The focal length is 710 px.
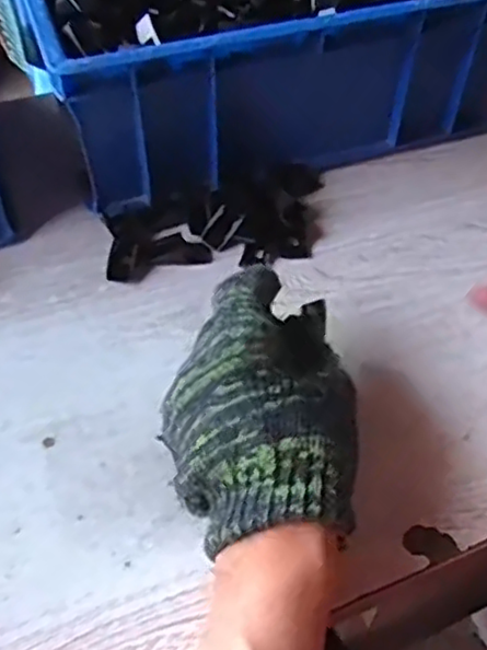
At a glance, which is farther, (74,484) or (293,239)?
(293,239)

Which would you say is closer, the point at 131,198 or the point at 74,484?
the point at 74,484

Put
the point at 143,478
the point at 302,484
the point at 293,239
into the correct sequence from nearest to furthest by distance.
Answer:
1. the point at 302,484
2. the point at 143,478
3. the point at 293,239

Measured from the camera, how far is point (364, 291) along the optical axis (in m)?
0.466

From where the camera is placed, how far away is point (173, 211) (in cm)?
50.4

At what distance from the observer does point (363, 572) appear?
1.170ft

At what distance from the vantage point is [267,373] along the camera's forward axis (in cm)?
32.5

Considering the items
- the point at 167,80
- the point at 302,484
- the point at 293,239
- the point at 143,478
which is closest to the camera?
the point at 302,484

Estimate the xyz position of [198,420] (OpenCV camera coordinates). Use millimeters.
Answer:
(-21, 45, 341)

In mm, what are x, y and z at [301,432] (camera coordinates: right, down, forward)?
(26, 48, 319)

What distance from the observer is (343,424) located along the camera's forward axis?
13.12 inches

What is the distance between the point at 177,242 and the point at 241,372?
0.182 m

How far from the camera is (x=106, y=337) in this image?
1.464 feet

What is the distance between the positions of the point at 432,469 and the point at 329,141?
9.87 inches

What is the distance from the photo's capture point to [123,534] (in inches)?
14.61

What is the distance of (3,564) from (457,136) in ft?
1.425

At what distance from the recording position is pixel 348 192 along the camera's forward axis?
52.3 centimetres

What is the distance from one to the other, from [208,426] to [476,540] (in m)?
0.154

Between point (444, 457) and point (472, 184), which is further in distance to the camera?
point (472, 184)

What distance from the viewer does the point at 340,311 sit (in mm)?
456

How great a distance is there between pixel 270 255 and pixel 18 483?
21.2 centimetres

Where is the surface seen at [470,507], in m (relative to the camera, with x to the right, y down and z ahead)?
(0.121, 0.097, 0.379)

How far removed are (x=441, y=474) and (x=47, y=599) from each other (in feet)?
0.695
